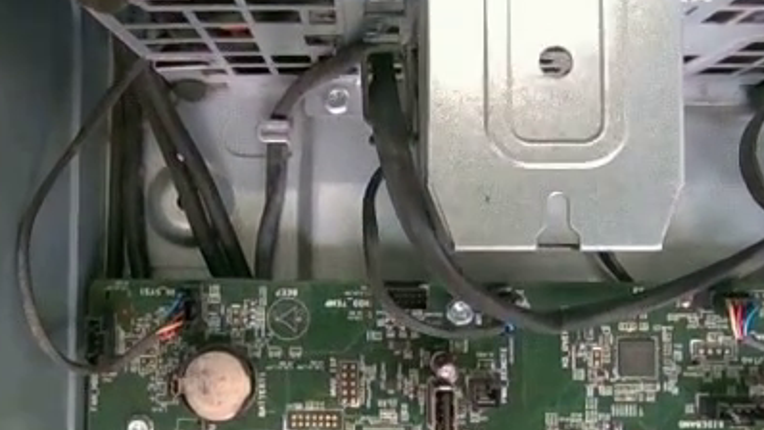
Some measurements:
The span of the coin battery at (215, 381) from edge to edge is 0.022 m.
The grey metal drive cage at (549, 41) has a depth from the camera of 0.144 m.
